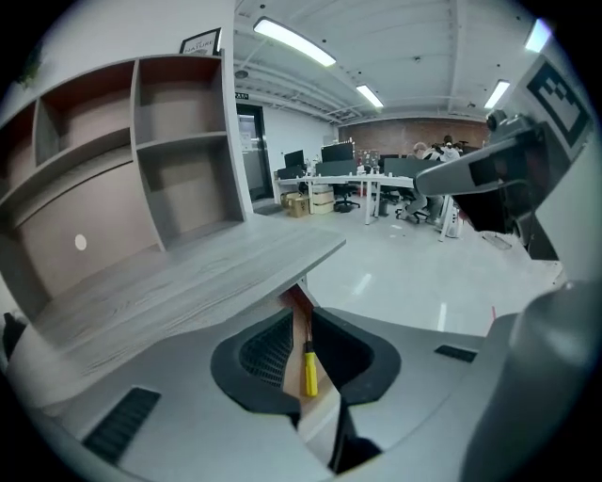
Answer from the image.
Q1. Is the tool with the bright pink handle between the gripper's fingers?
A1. There is a tool seen between the gripper's fingers, but its handle is yellow, not pink.

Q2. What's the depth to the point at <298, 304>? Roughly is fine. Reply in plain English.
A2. The distance from the camera to the point at <298, 304> is 27 cm.

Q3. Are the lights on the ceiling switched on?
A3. Yes, the long ceiling lights are glowing.

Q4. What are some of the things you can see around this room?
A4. Shelves, desks, monitors, office chairs, boxes, ceiling lights

